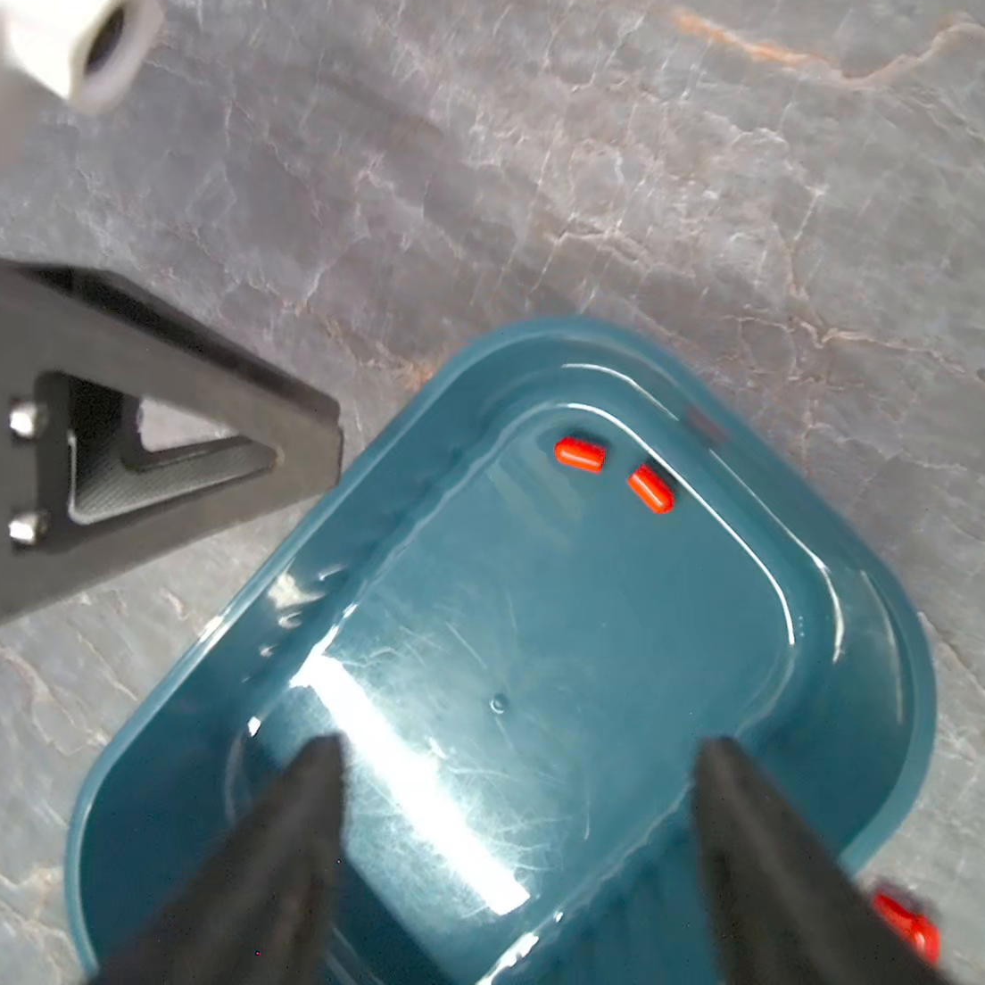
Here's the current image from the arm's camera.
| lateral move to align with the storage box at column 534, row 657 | 7 mm to the right. |
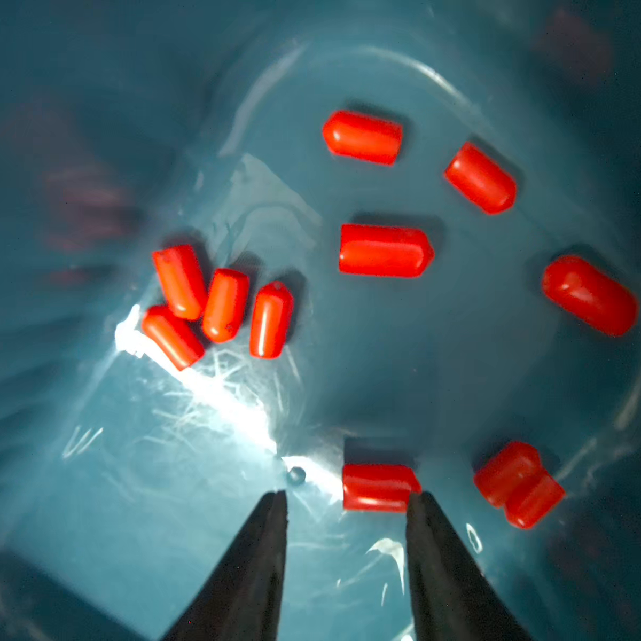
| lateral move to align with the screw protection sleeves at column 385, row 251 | 10 mm to the right. |
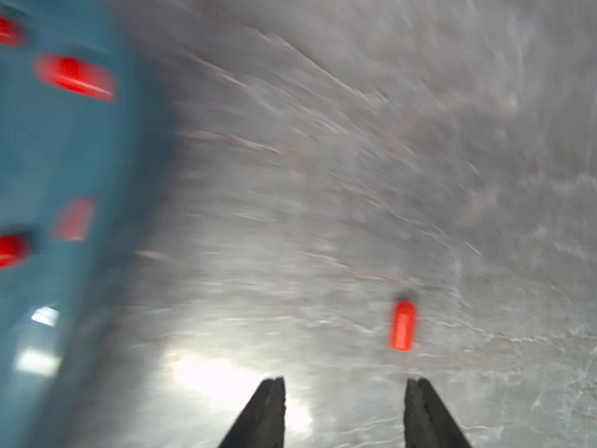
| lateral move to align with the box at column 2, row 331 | 143 mm to the left. |
